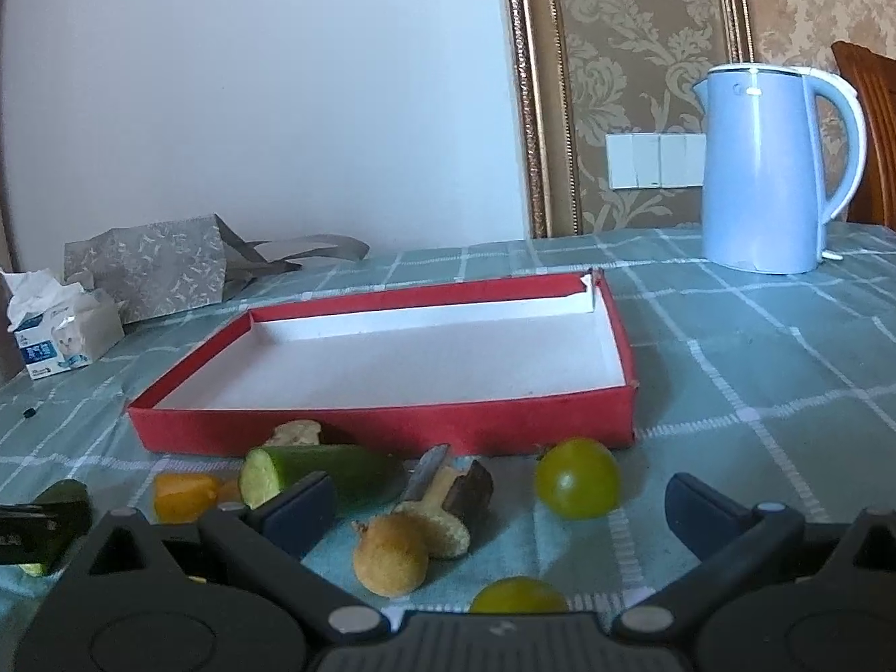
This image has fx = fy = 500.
Against the green round fruit at (576, 479), in depth from the camera, the blue kettle at (766, 204) is farther.
Pushing the green round fruit at (576, 479) to the red box at (416, 358) moves it, in depth from the camera, farther
With respect to the blue kettle at (766, 204), the red box at (416, 358) is positioned to the left in the frame.
To reach the green round fruit at (576, 479), the red box at (416, 358) would have to move horizontally in the image, toward the right.
